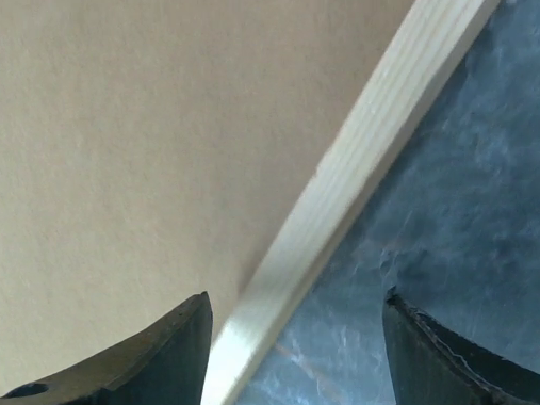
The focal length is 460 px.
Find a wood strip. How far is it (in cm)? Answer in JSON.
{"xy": [445, 18], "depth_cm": 12.8}
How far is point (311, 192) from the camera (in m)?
0.16
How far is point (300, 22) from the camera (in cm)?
14.5
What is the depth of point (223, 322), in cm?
18.3
